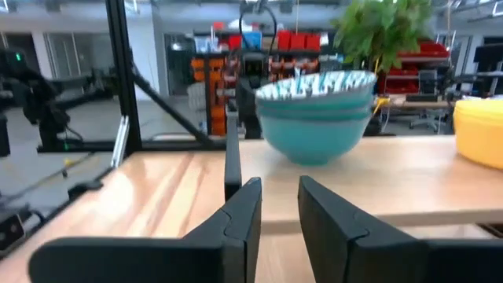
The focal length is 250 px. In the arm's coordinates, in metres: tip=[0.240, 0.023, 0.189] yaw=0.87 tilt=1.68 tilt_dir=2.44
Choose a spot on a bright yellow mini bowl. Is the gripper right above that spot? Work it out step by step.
Bright yellow mini bowl: at (477, 113)
Spot straight below the gripper: below the picture
Error right in the picture ≈ 0.223 m
Error up in the picture ≈ 0.159 m
Picture right, in the arm's axes = (cos(yaw), sin(yaw)) = (cos(0.87), sin(0.87)) = (0.645, 0.764)
Picture up, in the arm's axes = (-sin(yaw), cos(yaw)) = (-0.764, 0.645)
Move = error right · picture right + error up · picture up = 0.223 · (0.645, 0.764) + 0.159 · (-0.764, 0.645) = (0.022, 0.273) m
Target = tip + move = (0.240, 0.023) + (0.022, 0.273) = (0.262, 0.296) m
Distance to move = √(0.022² + 0.273²) = 0.274 m
Lined up (within 0.02 m)? 0.274 ≥ 0.02, so no
